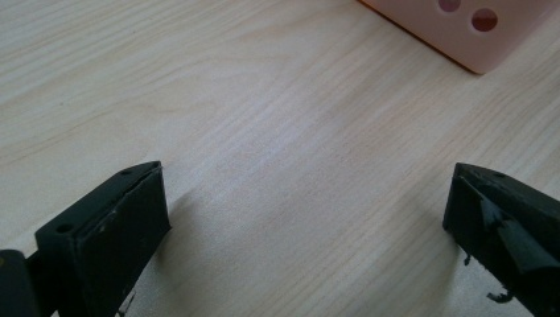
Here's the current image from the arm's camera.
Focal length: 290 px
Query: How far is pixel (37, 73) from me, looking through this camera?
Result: 12.1 cm.
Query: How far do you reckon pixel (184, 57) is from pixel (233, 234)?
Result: 8.0 cm.
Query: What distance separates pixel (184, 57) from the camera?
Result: 12.4 cm.
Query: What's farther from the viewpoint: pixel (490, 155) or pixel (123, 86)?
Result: Pixel (123, 86).
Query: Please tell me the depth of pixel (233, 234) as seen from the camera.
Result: 9.1 cm.
